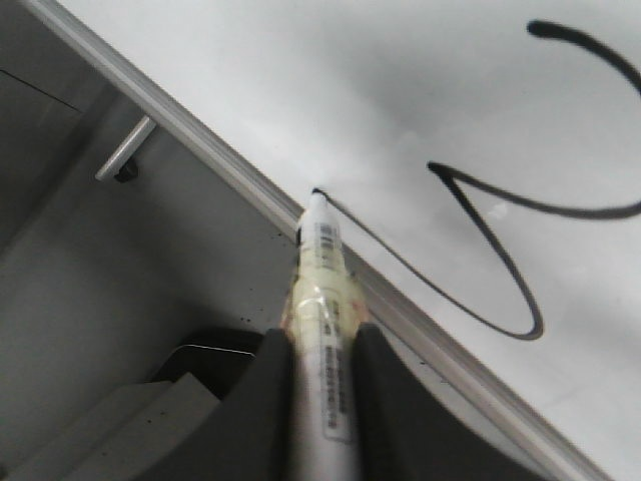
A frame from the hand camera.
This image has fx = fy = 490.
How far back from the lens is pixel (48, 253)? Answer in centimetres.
Approx. 119.8 centimetres.
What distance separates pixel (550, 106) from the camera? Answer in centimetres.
Approx. 10.9 centimetres.
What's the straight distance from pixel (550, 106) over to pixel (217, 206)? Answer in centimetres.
Approx. 106.5 centimetres.
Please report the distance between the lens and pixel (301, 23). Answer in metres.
Approx. 0.142 metres.
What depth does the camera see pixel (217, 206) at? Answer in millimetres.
Approx. 1132 millimetres.
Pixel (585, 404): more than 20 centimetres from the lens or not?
No.
